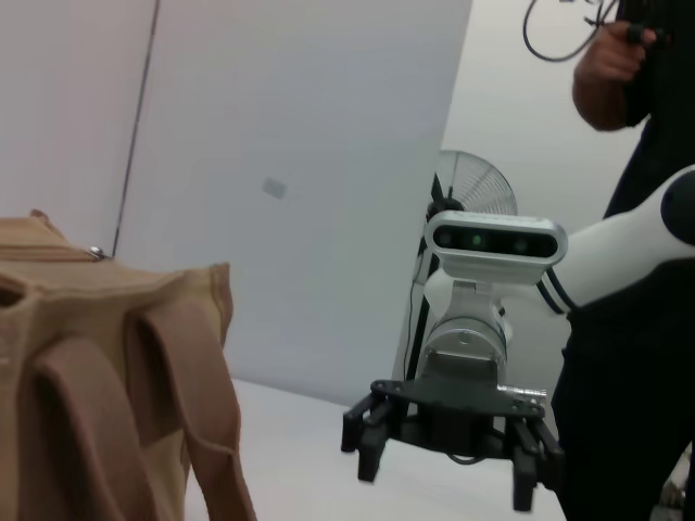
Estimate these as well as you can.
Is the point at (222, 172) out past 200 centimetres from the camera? Nope
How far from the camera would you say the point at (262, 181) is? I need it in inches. 35.9 inches
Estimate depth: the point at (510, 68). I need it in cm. 237.1 centimetres
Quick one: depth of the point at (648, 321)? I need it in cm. 101.4 centimetres
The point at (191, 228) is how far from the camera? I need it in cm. 93.2 centimetres
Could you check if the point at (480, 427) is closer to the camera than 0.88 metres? Yep
